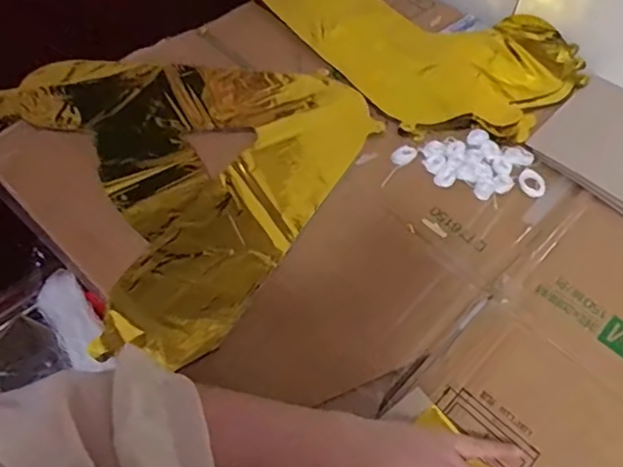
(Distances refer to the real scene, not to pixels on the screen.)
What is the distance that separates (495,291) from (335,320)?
150mm

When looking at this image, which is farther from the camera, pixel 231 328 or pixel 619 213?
pixel 619 213

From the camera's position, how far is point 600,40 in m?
0.653

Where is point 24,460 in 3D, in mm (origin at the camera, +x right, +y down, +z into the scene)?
(-166, 132, 333)

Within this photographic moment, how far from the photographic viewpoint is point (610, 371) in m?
0.477

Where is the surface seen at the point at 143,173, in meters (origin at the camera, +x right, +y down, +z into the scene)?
(-0.167, -0.059, 0.570)

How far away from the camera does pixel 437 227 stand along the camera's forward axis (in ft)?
1.814

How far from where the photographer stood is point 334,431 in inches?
15.56

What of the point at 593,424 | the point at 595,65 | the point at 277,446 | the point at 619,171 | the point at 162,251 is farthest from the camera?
the point at 595,65

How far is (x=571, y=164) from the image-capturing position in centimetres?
60.2

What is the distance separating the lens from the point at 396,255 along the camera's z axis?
0.533 meters

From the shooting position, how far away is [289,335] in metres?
0.486

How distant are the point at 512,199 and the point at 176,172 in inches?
13.29

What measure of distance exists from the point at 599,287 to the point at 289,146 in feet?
1.085

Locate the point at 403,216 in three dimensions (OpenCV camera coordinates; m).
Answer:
(0.089, -0.016, 0.555)

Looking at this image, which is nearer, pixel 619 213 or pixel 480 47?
pixel 619 213

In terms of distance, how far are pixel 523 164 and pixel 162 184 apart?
0.371m

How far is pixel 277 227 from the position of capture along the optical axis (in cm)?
53.9

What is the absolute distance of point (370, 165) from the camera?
59.0cm

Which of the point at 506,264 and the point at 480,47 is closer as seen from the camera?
the point at 506,264

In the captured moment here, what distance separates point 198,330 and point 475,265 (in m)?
0.259

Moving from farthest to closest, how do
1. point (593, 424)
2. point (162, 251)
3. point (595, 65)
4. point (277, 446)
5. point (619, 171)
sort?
1. point (595, 65)
2. point (619, 171)
3. point (162, 251)
4. point (593, 424)
5. point (277, 446)

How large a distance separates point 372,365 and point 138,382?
190 mm
